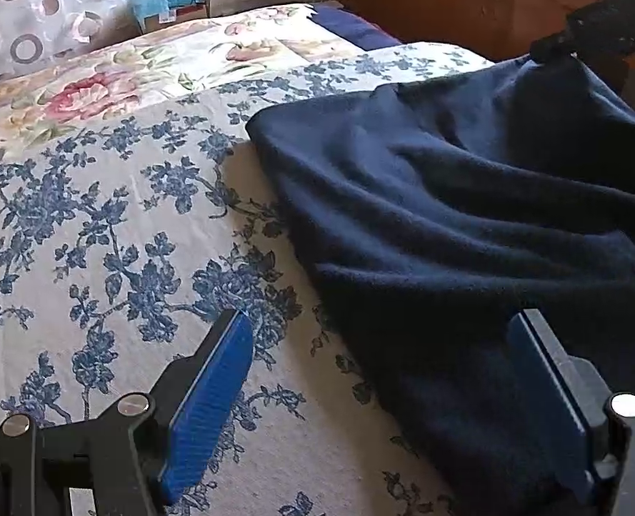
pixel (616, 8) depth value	6.6 in.
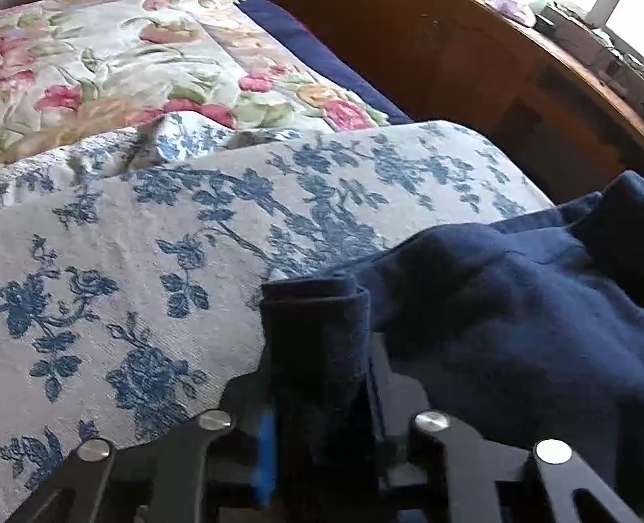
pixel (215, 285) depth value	5.6 in.
